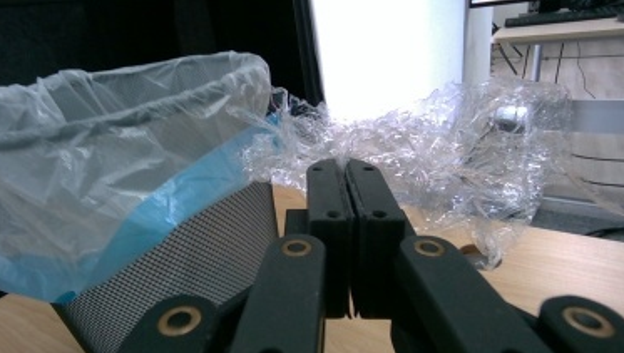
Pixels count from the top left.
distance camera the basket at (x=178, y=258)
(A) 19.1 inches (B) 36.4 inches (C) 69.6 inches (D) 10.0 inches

D

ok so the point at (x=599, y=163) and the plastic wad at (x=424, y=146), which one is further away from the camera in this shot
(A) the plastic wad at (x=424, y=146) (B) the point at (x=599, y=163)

B

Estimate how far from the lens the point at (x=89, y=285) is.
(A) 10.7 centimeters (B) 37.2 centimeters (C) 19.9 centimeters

C

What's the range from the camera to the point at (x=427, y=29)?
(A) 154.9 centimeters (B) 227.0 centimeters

A

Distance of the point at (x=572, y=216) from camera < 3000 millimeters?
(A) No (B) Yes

B

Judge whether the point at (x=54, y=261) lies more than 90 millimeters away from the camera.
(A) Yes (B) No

A

